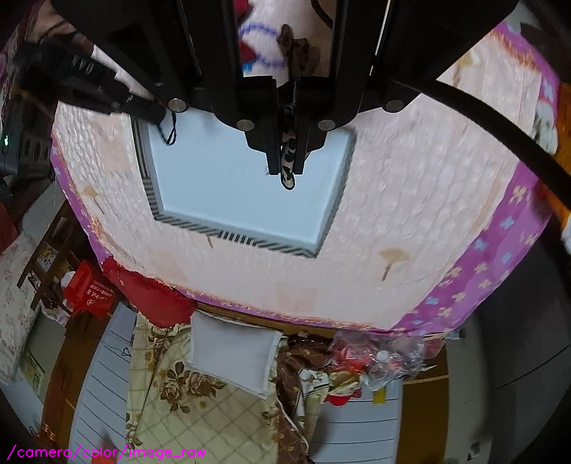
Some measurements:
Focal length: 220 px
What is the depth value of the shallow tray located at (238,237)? Approx. 38.6 cm.
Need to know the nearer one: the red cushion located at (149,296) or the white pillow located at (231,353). The red cushion.
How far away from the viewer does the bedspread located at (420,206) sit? Approx. 30.9 cm.
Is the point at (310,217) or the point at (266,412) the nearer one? The point at (310,217).
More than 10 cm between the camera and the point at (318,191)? Yes.
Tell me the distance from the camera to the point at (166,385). Approx. 70.4 cm.
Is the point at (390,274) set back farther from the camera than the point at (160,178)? Yes.
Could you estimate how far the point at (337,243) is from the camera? Approx. 39.5 cm.
